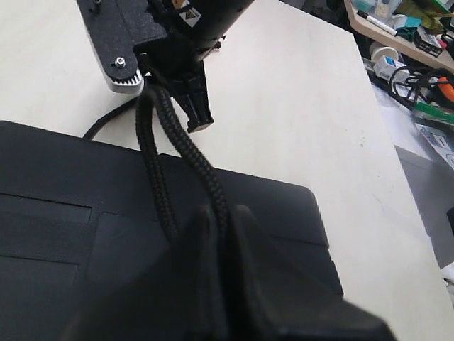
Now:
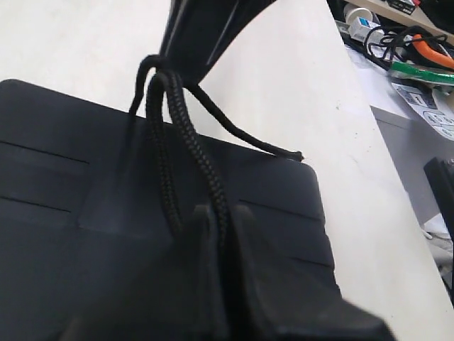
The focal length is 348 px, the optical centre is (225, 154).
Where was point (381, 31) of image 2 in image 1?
[407, 71]
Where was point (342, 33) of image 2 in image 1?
[367, 70]
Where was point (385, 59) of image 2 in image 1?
[409, 99]
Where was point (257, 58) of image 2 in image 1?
[285, 90]
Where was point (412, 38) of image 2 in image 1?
[438, 80]
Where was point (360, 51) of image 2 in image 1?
[384, 89]
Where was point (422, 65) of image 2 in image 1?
[447, 108]
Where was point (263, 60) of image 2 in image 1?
[290, 92]
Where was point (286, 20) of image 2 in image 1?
[315, 55]
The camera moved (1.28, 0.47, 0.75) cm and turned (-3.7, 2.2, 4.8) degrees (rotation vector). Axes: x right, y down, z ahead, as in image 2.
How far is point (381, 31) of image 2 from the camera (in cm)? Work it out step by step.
Match in image 1: (407, 71)
Lens distortion: small
With the camera's turn undone = (407, 71) rotated by (3.7, -2.2, -4.8) degrees = (385, 34)
Disparity in x = 385 - 381 = 4 px, too small to triangulate
Depth: about 108.2 cm
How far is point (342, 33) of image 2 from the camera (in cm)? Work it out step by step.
Match in image 1: (367, 70)
Lens distortion: small
With the camera's turn undone = (367, 70) rotated by (3.7, -2.2, -4.8) degrees = (346, 36)
Disparity in x = 346 - 342 = 4 px, too small to triangulate
Depth: about 108.6 cm
